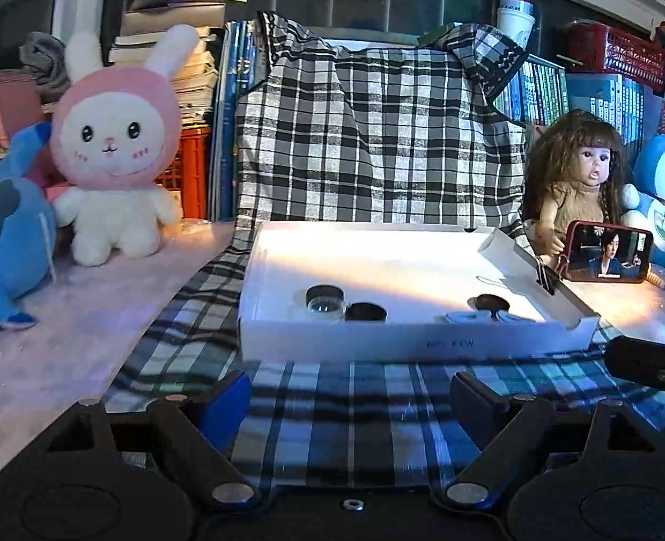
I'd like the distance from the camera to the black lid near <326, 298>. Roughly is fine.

roughly 14 in

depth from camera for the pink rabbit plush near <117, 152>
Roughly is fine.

roughly 15 in

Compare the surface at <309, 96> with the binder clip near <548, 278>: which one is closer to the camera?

the binder clip near <548, 278>

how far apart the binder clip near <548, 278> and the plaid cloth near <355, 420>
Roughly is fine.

roughly 10 in

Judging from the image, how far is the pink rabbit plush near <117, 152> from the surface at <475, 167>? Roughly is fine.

roughly 18 in

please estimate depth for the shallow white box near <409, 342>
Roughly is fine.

roughly 11 in

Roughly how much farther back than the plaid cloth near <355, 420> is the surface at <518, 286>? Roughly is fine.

roughly 7 in

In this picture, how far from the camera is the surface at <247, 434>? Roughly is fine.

roughly 8 in

